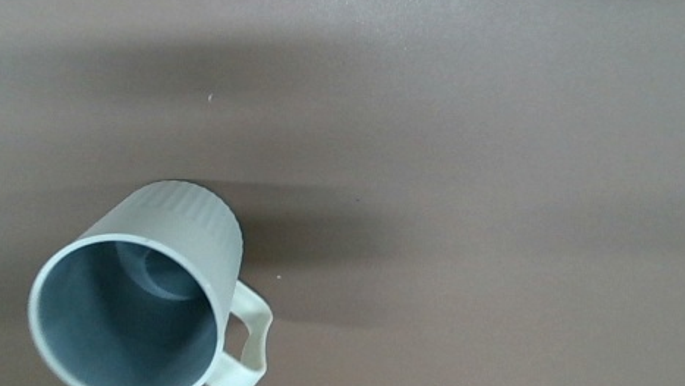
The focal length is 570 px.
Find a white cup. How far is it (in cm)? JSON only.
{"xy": [131, 306], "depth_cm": 31.8}
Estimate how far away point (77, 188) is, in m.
0.326
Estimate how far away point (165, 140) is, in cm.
31.8
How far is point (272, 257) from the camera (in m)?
0.337
